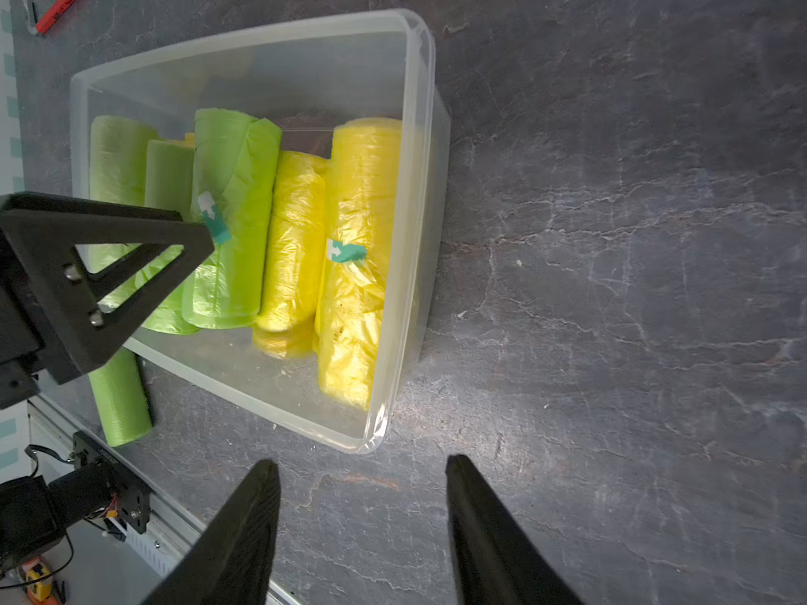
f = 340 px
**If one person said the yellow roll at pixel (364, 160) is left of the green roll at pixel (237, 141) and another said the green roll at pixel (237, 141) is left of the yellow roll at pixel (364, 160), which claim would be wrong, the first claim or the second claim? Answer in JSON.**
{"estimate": "the first claim"}

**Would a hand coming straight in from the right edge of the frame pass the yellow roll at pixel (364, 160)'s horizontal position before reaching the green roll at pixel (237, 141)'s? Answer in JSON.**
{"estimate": "yes"}

